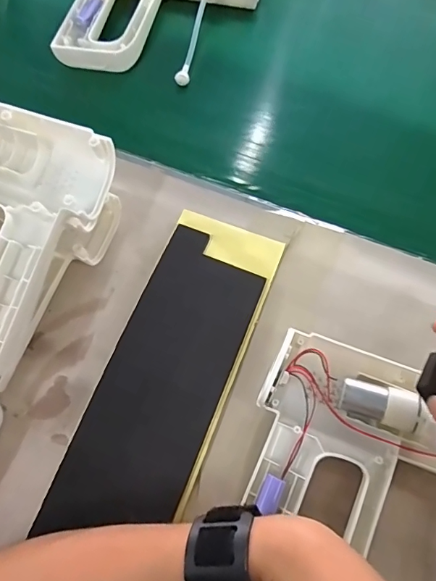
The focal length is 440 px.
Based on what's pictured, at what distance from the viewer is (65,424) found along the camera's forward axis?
34.9 centimetres

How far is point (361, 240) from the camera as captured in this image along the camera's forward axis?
15.54 inches

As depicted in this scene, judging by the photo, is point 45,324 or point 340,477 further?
point 45,324

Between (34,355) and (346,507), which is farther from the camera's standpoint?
(34,355)

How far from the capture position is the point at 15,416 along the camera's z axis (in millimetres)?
350

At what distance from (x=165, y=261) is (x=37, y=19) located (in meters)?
0.495

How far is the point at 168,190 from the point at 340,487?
11.09 inches

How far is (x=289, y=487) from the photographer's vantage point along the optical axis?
0.312m

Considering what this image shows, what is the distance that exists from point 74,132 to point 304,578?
12.35 inches

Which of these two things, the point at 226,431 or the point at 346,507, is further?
the point at 226,431

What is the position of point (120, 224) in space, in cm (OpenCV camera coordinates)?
(-8.7, -5.9, 39.5)

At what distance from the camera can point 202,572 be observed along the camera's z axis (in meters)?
0.230

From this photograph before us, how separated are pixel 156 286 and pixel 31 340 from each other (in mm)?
111

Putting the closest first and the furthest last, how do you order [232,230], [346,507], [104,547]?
[104,547] → [346,507] → [232,230]

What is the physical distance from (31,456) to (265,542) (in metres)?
0.201

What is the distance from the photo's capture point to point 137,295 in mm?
367

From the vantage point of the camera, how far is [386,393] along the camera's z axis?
314 mm

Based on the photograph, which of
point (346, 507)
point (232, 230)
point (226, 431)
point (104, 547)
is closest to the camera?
point (104, 547)

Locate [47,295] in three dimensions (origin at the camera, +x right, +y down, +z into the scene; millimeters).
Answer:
(-137, 4, 357)

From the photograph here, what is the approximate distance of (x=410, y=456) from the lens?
1.055 feet

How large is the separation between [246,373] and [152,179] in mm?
198

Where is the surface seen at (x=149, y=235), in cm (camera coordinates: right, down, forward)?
(-6.1, -5.0, 39.3)

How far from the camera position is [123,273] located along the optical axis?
0.386 metres
